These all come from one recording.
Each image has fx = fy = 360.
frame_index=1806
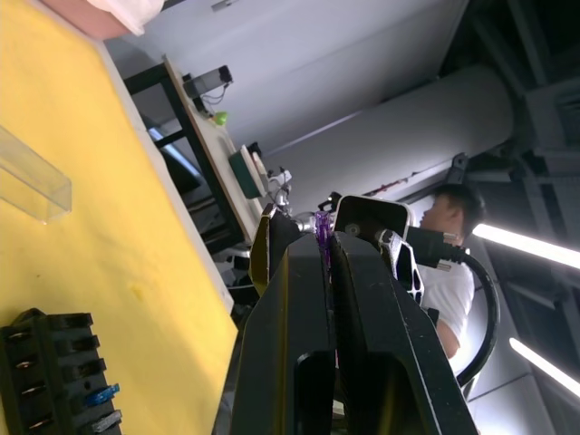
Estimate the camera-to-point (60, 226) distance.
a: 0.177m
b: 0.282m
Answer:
b
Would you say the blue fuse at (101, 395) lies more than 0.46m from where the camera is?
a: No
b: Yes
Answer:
a
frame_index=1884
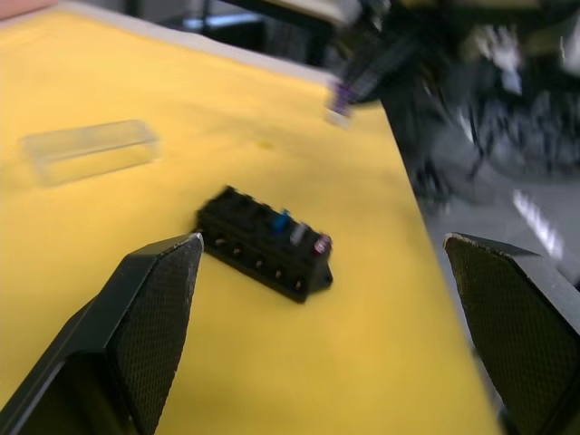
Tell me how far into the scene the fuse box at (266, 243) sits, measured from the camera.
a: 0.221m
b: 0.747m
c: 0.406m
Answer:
a
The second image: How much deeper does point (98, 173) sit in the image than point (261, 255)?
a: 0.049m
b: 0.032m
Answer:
a
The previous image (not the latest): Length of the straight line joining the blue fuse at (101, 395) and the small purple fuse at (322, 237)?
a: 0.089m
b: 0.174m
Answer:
b
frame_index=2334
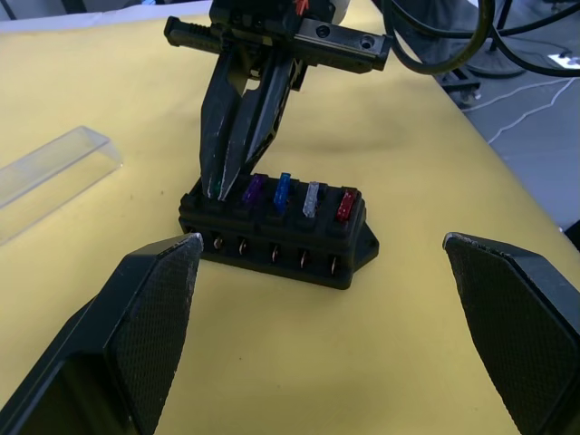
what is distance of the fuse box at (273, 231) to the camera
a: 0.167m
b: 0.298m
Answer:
a
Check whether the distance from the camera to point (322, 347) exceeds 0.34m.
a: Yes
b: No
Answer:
b
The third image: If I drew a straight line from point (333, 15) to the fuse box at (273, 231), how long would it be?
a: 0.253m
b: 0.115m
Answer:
b
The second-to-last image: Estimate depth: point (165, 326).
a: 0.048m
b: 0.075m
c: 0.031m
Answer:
b
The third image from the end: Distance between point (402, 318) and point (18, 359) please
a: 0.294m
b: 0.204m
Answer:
b
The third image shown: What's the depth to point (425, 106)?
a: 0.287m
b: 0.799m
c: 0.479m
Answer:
a
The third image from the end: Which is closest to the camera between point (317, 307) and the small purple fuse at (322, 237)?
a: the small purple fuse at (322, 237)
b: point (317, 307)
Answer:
b
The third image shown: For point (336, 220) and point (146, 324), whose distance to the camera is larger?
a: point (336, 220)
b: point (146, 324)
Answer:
a
